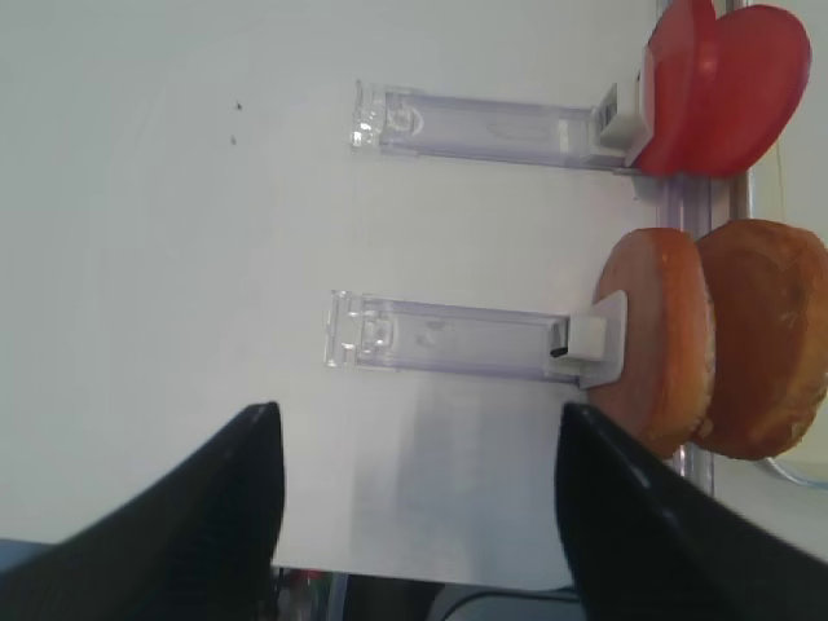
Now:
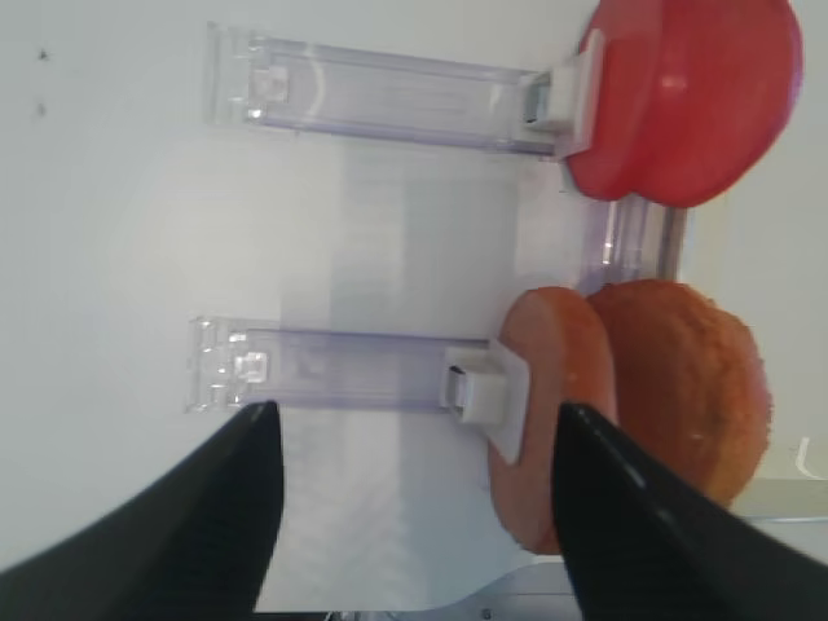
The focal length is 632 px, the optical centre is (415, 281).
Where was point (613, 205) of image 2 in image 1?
[682, 204]
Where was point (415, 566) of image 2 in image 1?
[527, 536]
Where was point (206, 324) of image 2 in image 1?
[342, 295]
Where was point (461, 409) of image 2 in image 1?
[565, 349]
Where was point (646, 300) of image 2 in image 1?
[716, 236]
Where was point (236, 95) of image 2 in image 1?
[372, 127]
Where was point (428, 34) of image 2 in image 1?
[517, 86]
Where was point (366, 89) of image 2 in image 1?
[471, 123]
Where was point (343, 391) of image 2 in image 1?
[455, 358]
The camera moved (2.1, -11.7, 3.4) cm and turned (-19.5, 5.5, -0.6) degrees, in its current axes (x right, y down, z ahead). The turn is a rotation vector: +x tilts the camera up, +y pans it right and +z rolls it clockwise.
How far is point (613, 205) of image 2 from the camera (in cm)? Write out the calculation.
Match in image 1: (682, 204)
Lens distortion: small
Without the rotation = (682, 204) rotated by (19.5, -5.5, 0.6) degrees = (638, -23)
Shift in y = -23 - 205 = -228 px
Pixels from centre = -23 - 281 = -304 px
Depth = (focal length · move down - pixels from centre · move ahead) / shift = (632 · (-11.7) - (-304) · 3.4) / (-228) = (-7394.4 - (-1033.6)) / (-228) = -6360.8 / (-228) = 27.9 cm
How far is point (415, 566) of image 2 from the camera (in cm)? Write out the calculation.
Match in image 1: (527, 536)
Lens distortion: small
Without the rotation = (527, 536) rotated by (19.5, -5.5, 0.6) degrees = (458, 307)
Shift in y = 307 - 566 = -259 px
Pixels from centre = 307 - 281 = 26 px
Depth = (focal length · move down - pixels from centre · move ahead) / shift = (632 · (-11.7) - 26 · 3.4) / (-259) = (-7394.4 - 88.4) / (-259) = -7482.8 / (-259) = 28.9 cm
